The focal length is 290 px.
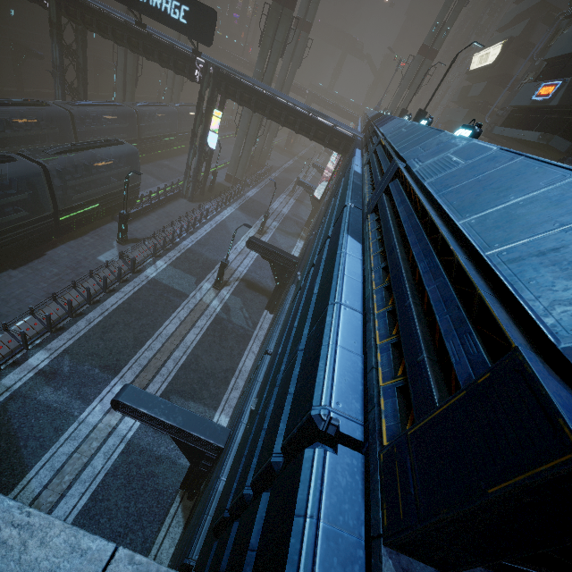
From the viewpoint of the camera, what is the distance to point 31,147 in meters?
21.4

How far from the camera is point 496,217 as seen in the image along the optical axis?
7.58 ft

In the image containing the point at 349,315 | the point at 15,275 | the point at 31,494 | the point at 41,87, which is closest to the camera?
the point at 349,315

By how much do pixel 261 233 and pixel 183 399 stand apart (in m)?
19.2

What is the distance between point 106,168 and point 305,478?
26.2 m

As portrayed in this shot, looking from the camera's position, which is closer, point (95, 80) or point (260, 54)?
point (260, 54)

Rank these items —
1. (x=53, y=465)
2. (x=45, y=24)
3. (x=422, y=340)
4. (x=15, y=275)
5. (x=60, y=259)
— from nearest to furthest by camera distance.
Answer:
(x=422, y=340) < (x=53, y=465) < (x=15, y=275) < (x=60, y=259) < (x=45, y=24)

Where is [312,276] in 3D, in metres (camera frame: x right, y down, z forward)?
(0.63, -0.23, 6.88)

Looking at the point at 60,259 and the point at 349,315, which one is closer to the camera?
the point at 349,315

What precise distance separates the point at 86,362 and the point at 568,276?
16.7 m

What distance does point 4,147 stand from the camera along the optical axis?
2030 centimetres

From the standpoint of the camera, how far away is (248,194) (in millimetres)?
37000

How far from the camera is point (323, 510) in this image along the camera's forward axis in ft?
5.67

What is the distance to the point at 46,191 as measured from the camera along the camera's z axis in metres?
16.5

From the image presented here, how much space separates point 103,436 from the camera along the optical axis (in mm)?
11617

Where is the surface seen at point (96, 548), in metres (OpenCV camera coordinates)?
(-0.76, 1.05, 1.15)

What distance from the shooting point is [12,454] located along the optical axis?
10.2 metres

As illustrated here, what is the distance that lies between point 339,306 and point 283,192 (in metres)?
41.9

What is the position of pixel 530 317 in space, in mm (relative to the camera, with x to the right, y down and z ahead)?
(1230, 160, 1439)

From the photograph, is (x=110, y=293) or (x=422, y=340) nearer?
(x=422, y=340)

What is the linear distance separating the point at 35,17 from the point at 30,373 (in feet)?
147

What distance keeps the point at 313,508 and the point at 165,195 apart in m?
29.3

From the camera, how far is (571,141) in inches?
630
